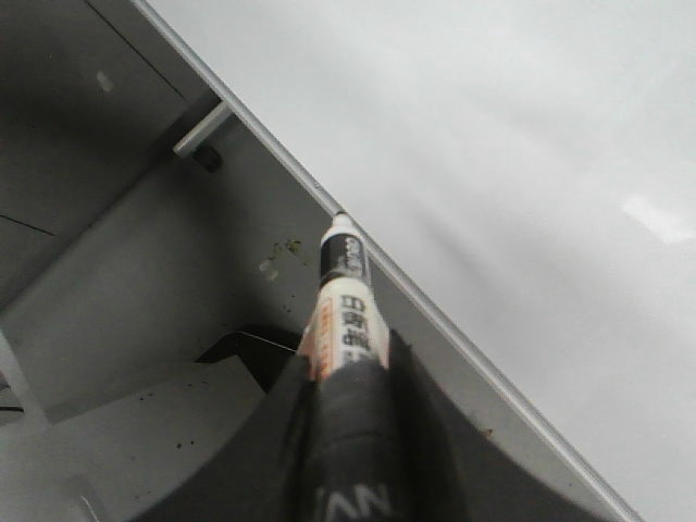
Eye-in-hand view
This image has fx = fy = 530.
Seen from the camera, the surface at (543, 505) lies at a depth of 2.5 inches.
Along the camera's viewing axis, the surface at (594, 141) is 9.3 inches out.
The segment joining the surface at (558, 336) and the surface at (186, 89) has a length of 40.7 inches.
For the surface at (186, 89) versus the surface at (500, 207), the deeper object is the surface at (186, 89).
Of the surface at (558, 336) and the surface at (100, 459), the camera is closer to the surface at (558, 336).
